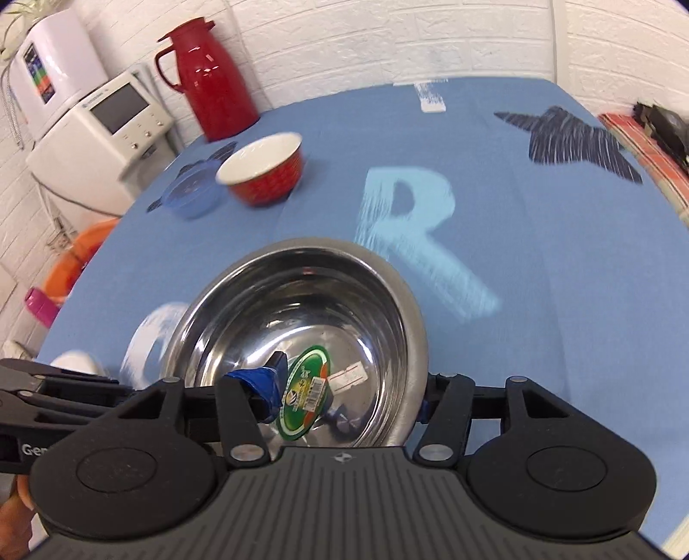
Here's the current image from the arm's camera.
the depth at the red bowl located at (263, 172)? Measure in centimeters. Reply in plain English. The distance between the camera and the red bowl located at (263, 172) comes out to 31.8 cm.
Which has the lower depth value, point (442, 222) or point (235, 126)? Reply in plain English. Comparing point (442, 222) with point (235, 126), the nearer to the camera is point (442, 222).
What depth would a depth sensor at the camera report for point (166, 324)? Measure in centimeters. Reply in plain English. Point (166, 324) appears at a camera distance of 29.0 cm.
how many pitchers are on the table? There is one pitcher on the table.
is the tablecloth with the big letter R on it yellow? No, it's blue.
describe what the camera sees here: A black gripper holds a shiny metal bowl with a green-labelled item inside, over a table with a blue cloth, some smaller bowls and a pitcher, against a white brick wall.
